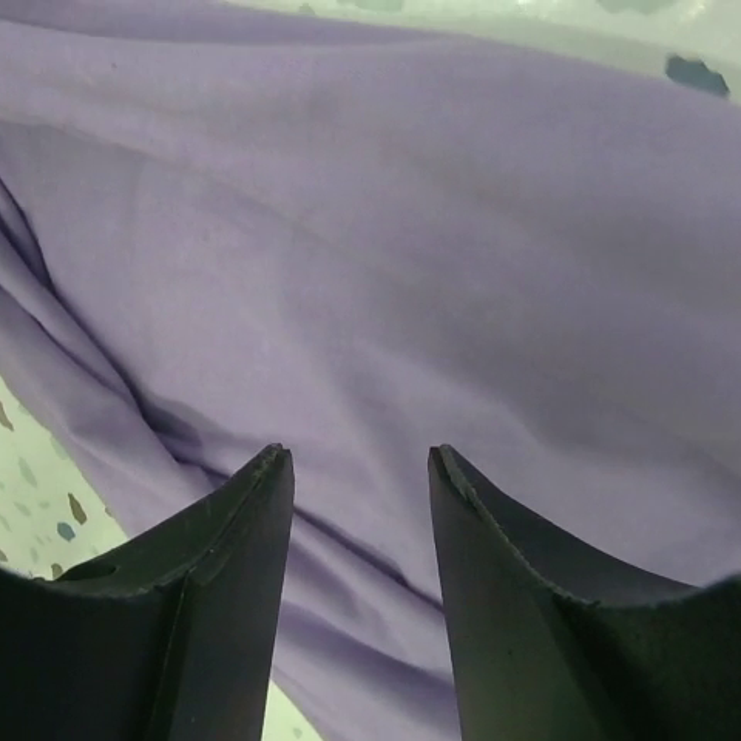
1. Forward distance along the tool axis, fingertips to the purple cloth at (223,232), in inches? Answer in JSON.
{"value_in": 3.1}
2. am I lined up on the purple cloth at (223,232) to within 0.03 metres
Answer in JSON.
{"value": false}
